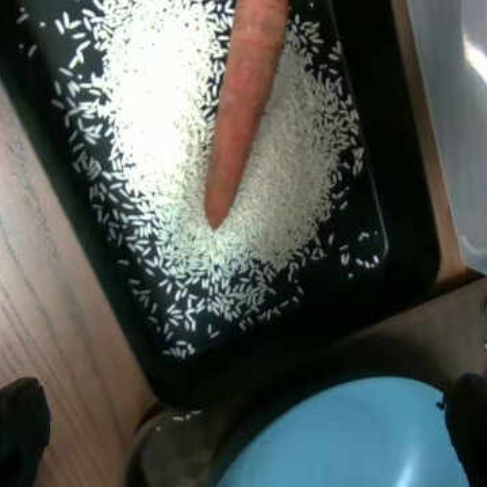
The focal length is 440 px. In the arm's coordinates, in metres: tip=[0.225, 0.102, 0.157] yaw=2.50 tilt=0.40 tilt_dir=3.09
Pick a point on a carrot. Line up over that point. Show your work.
Carrot: pixel (257, 39)
Going straight down, the gripper lands at: (145, 238)
Offset right in the image ≈ 0.055 m
Offset up in the image ≈ 0.102 m
Image right, in the arm's axes = (cos(yaw), sin(yaw)) = (cos(2.50), sin(2.50)) = (-0.801, 0.598)
Image up, in the arm's axes = (-sin(yaw), cos(yaw)) = (-0.598, -0.801)
Move = offset right × image right + offset up × image up = 0.055 × (-0.801, 0.598) + 0.102 × (-0.598, -0.801) = (-0.105, -0.049) m
Goal = tip + move = (0.225, 0.102) + (-0.105, -0.049) = (0.120, 0.053) m
Length of the move = √((-0.105)² + (-0.049)²) = 0.116 m
Already lined up (within 0.02 m)? 0.116 ≥ 0.02, so no
